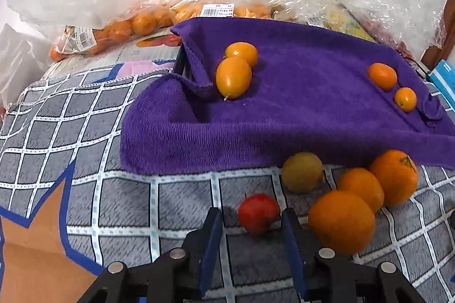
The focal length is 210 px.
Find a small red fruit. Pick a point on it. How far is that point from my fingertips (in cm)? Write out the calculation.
Where the fingertips would meet: pixel (250, 215), depth ~ 13.1 cm
Small red fruit: pixel (257, 210), depth ~ 11.3 cm
Forward = object depth - fingertip depth = 11.3 - 13.1 = -1.8 cm
Right of the fingertips ~ 0.4 cm
Down from the fingertips ~ -0.7 cm
Straight-line distance = sqrt(forward**2 + right**2 + down**2) = sqrt((-1.8)**2 + 0.4**2 + (-0.7)**2) = 2.0 cm
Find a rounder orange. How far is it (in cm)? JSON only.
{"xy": [341, 219], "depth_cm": 10.1}
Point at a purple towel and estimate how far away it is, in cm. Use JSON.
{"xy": [312, 98], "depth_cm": 19.6}
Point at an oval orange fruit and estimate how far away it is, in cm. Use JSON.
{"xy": [396, 171], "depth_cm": 12.3}
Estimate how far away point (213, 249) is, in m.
0.09
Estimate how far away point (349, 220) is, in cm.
10.0
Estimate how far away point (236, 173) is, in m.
0.14
